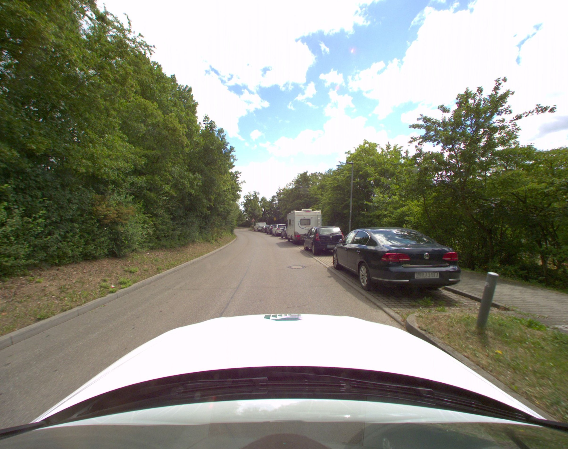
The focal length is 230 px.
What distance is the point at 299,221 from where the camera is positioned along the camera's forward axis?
1826 centimetres

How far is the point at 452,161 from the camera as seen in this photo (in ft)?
31.5

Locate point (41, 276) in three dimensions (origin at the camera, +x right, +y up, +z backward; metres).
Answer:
(-5.20, -1.10, -4.78)

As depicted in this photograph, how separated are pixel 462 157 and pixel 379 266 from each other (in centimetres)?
551

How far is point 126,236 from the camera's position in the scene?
295 inches

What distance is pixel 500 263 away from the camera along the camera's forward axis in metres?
8.86

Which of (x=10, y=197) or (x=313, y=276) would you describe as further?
(x=313, y=276)

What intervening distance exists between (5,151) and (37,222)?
5.34 ft

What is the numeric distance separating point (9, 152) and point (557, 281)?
1331 centimetres

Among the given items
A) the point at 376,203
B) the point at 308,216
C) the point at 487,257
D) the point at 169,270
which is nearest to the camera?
the point at 169,270

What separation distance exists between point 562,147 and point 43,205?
13.3m

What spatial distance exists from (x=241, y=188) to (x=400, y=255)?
23428 millimetres

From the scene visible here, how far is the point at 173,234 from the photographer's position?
38.9 feet

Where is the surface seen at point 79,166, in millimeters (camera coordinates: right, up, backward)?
(-4861, 1365, -5356)

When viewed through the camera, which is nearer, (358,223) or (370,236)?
(370,236)

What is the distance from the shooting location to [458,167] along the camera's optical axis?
8.94 meters

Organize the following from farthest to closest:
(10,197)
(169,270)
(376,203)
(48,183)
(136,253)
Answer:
(376,203) → (136,253) → (169,270) → (48,183) → (10,197)

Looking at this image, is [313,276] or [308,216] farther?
[308,216]

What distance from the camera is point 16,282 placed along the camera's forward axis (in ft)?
14.2

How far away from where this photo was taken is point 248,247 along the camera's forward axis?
1795 centimetres

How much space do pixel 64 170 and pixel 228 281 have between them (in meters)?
4.92

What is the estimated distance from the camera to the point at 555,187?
5940mm

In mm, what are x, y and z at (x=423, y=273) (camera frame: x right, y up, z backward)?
(2716, -955, -4518)
